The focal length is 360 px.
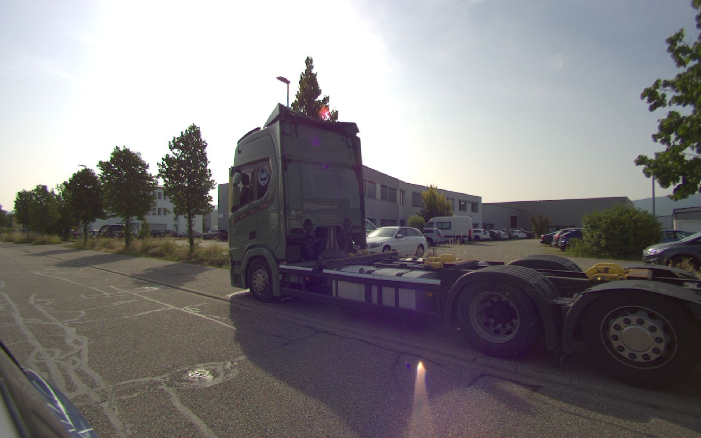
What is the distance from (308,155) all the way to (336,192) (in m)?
1.01

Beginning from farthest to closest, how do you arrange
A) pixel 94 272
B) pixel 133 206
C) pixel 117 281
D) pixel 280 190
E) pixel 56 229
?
pixel 56 229 → pixel 133 206 → pixel 94 272 → pixel 117 281 → pixel 280 190

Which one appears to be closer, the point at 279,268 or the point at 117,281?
the point at 279,268

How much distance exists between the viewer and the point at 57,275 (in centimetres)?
1223

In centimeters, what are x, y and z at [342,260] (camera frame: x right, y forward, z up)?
(-4, 670, -76)

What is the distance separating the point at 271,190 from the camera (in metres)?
7.01

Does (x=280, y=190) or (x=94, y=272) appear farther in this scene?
(x=94, y=272)

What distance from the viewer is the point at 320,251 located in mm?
8256

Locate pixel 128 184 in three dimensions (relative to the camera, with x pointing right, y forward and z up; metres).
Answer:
(-12.41, 20.85, 1.84)

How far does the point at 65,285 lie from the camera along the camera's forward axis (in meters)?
9.72

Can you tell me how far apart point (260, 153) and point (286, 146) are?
1.97 feet

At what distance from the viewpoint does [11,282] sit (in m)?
10.1

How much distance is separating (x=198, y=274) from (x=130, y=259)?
25.9 feet

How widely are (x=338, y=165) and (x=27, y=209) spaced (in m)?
50.0

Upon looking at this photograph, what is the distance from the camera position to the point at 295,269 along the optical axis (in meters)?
6.62

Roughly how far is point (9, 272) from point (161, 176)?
6.20m

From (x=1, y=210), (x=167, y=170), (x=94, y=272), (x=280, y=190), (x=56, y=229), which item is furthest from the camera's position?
(x=1, y=210)

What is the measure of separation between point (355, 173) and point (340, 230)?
1.41 meters

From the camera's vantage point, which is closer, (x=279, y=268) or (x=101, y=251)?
(x=279, y=268)

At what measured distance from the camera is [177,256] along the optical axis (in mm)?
16410

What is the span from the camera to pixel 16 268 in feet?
45.1

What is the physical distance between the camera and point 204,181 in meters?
16.5

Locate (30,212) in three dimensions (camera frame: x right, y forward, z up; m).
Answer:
(-31.57, 36.53, 0.54)
